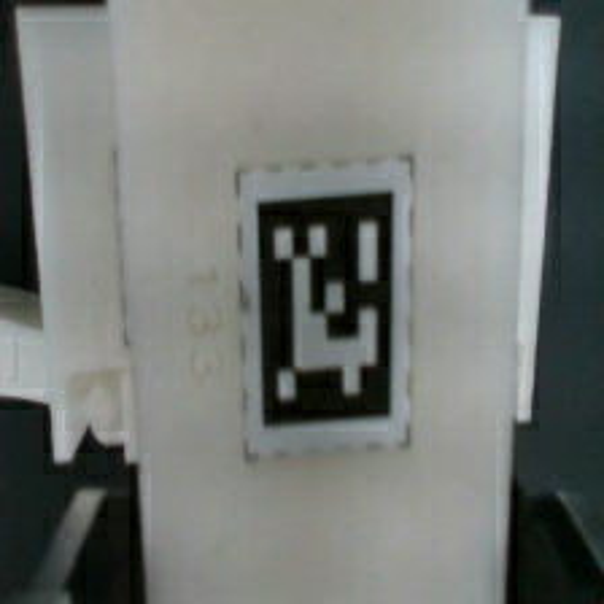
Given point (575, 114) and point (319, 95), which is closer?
point (319, 95)

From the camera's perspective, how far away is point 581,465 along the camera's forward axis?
282 mm

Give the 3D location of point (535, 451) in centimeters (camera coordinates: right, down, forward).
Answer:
(14.8, 5.6, 27.6)

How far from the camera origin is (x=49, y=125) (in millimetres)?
97

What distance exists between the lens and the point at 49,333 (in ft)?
0.341

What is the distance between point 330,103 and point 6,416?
0.235 meters

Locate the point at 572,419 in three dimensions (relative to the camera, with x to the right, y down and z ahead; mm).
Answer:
(173, 45, 277)

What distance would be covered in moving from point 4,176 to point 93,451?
0.303 feet

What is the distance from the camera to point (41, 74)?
0.096 m

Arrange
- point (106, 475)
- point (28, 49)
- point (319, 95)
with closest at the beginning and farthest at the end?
point (319, 95), point (28, 49), point (106, 475)

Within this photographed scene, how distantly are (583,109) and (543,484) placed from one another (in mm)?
135

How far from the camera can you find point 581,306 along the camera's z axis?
0.267 metres

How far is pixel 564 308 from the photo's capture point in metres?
0.266

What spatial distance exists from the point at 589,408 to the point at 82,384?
0.296m

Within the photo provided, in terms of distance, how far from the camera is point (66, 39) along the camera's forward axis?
9.5 centimetres

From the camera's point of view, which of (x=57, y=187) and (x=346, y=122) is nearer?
(x=346, y=122)

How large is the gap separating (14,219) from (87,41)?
0.159m

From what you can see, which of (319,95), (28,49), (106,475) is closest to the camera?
(319,95)

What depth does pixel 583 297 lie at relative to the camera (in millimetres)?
267

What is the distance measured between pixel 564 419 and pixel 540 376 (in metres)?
0.026

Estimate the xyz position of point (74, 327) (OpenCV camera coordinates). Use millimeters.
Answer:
(-57, 4, 104)

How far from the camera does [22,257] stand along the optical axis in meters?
0.222
